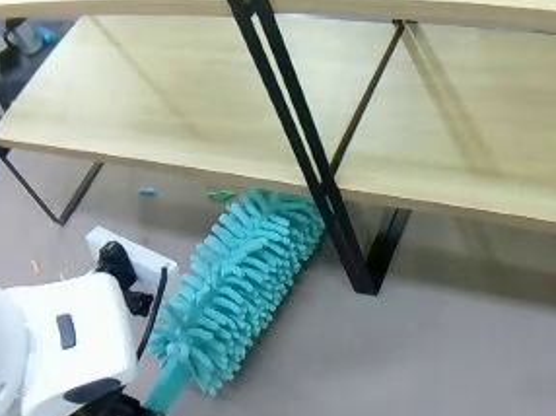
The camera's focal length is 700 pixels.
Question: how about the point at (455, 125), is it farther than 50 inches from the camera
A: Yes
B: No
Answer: B: No

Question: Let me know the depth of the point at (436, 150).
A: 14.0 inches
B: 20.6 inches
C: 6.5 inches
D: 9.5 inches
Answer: B: 20.6 inches

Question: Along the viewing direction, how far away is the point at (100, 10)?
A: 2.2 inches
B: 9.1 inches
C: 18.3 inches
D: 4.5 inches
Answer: C: 18.3 inches

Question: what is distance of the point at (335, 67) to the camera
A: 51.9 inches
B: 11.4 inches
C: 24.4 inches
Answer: C: 24.4 inches

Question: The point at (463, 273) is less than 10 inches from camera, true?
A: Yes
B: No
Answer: B: No

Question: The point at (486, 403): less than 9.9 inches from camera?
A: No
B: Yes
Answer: A: No

